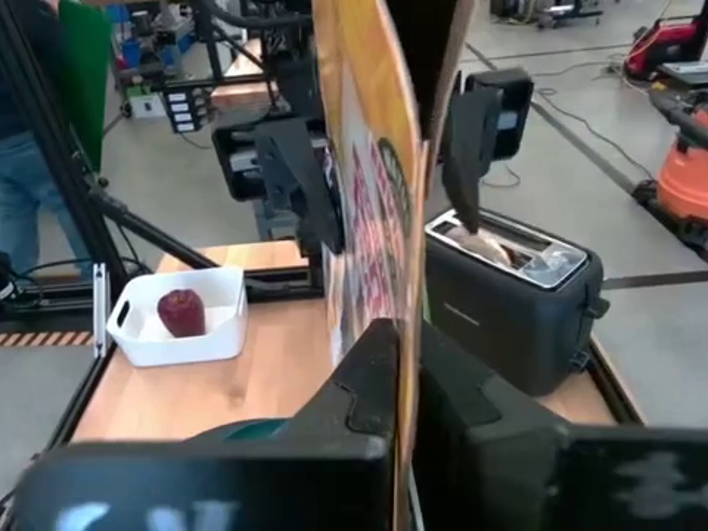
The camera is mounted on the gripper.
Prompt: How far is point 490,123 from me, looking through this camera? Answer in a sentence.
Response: Point 490,123 lies at roughly 27.3cm from the camera.

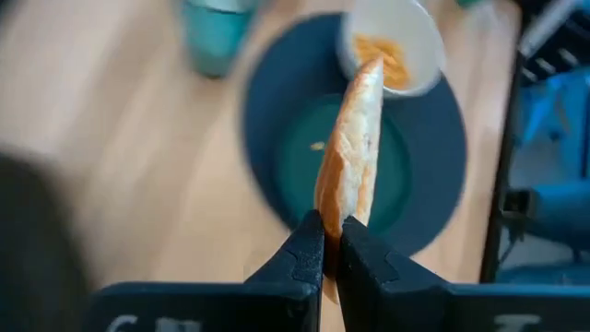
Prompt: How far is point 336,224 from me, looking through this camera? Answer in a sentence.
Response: Point 336,224 lies at roughly 9.2cm from the camera.

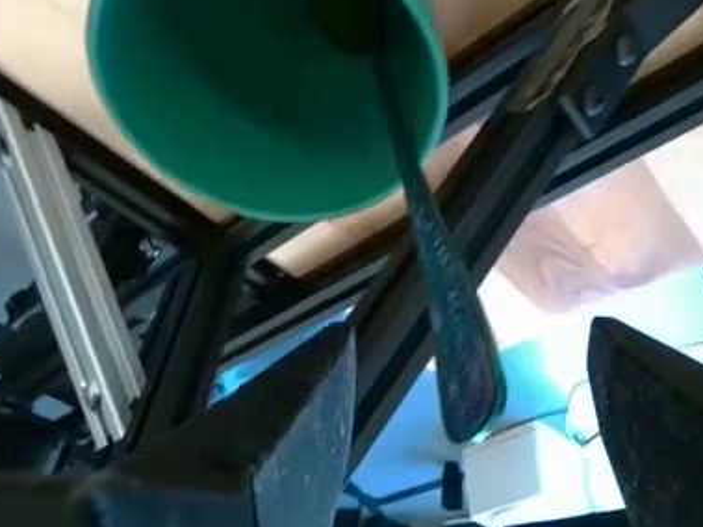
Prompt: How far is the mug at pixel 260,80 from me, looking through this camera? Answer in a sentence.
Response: The mug at pixel 260,80 lies at roughly 18.7cm from the camera.

